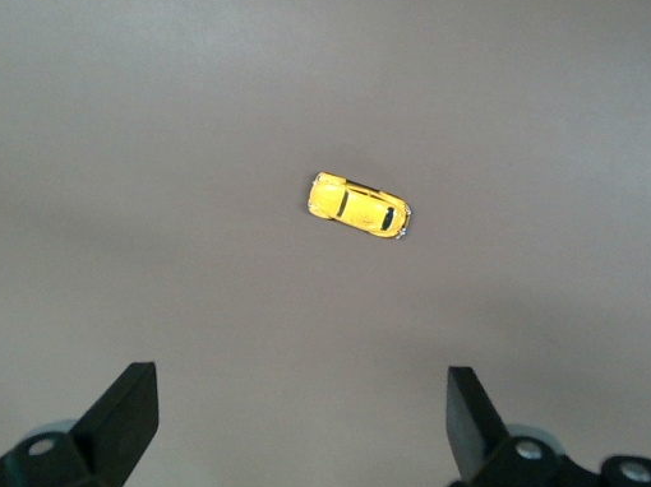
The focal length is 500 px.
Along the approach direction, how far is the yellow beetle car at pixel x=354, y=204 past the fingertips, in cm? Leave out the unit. 35.0
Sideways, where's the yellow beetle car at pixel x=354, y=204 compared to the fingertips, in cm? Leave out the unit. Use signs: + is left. -3.0
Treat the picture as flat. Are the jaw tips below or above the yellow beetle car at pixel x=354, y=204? below
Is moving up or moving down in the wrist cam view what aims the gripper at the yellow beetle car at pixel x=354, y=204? up
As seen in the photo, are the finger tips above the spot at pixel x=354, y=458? yes
